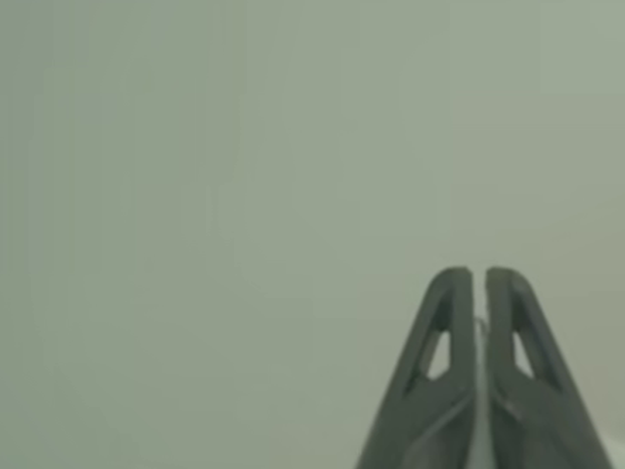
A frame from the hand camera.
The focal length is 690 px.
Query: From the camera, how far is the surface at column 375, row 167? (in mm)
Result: That's 438 mm.
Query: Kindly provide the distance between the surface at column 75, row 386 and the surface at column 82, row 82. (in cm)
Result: Around 17.2 cm.
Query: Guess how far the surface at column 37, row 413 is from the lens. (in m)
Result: Looks like 0.383 m.
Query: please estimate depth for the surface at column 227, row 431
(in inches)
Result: 15.7 in or so.
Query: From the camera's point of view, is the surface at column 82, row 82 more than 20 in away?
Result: No
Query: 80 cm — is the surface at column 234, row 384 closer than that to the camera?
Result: Yes
